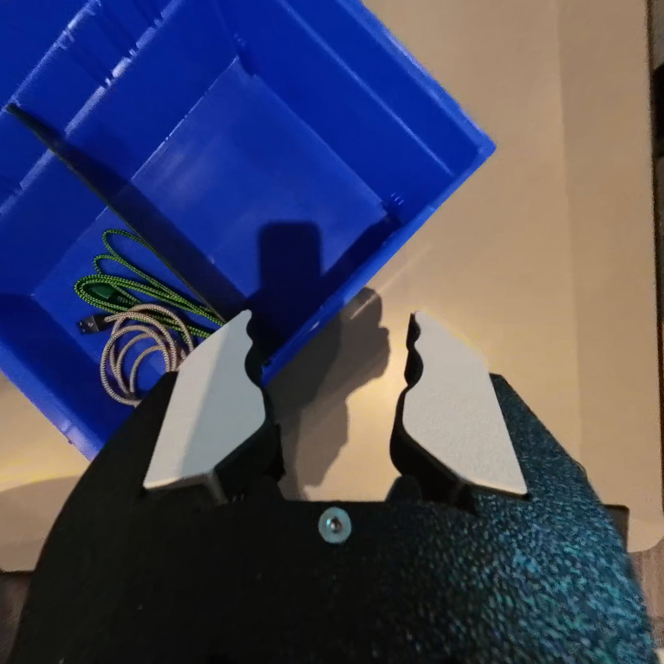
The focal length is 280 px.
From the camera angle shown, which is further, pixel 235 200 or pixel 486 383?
pixel 235 200

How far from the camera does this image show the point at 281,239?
220 millimetres

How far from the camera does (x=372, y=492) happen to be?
0.234 metres

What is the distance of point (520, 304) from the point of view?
0.216 m

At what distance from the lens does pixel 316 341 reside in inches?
8.99

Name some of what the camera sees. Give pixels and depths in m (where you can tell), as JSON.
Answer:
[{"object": "green cable", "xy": [118, 284]}, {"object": "bin", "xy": [323, 108], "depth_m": 0.183}, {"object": "divider", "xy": [160, 255]}]

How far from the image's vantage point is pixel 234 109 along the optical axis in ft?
0.711

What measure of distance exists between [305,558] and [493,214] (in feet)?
0.805

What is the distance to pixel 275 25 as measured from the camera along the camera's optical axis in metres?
0.157

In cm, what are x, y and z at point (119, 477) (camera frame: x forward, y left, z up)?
(6.0, 4.6, -3.2)

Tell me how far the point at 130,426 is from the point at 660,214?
1.123ft

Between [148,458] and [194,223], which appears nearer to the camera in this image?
[148,458]

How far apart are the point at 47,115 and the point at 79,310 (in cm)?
13.8

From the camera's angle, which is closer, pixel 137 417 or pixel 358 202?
pixel 137 417

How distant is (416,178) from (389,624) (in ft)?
0.618

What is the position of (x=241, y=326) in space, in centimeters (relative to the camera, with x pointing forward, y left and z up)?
(11.0, 3.6, 0.2)

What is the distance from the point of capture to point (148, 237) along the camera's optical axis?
22.2 cm

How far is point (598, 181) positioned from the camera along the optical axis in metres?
0.206
